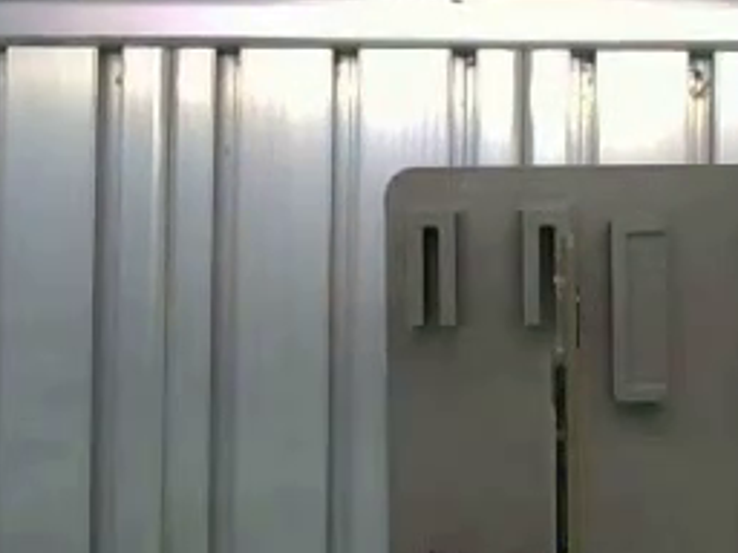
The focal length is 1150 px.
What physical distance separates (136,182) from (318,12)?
8.4 cm

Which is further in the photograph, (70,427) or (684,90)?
(70,427)

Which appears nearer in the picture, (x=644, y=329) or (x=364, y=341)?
(x=644, y=329)

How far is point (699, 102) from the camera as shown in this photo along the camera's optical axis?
14.66 inches

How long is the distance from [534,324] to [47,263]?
0.166 metres

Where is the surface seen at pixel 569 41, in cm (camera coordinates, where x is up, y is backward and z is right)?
(7.9, -37.4, 6.7)

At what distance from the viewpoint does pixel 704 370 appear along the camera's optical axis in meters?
0.365

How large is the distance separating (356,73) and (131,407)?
0.444ft

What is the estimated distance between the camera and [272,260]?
39.1cm

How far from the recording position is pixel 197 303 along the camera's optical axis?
0.394 meters

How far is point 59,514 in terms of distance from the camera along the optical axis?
0.403 meters

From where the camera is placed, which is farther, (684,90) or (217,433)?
(217,433)

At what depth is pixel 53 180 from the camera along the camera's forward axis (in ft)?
1.305

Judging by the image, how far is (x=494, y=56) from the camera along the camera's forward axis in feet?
1.241

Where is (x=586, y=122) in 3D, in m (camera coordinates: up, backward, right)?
(0.052, -0.378, 0.073)

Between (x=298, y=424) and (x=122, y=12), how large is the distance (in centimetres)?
15.1

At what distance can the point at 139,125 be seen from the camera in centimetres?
39.4

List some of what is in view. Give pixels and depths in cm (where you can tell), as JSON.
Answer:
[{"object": "ribbed metal table", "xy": [47, 427], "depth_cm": 40.2}, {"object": "ram", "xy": [560, 398]}]
